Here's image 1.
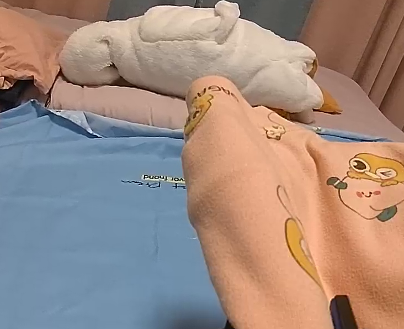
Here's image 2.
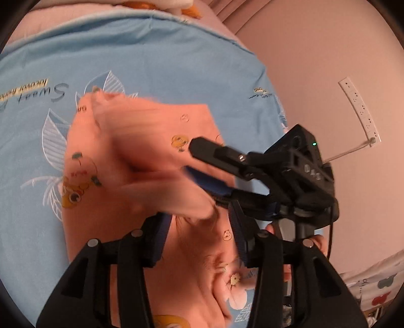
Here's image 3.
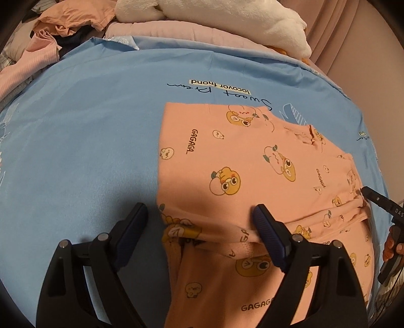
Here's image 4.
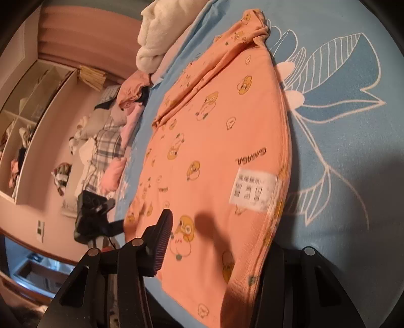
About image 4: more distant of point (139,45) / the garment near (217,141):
point (139,45)
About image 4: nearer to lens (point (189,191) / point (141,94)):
point (189,191)
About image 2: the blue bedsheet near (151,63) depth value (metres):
0.198
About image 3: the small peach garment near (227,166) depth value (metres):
0.121
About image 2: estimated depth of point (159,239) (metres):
0.084
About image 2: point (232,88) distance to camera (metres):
0.312
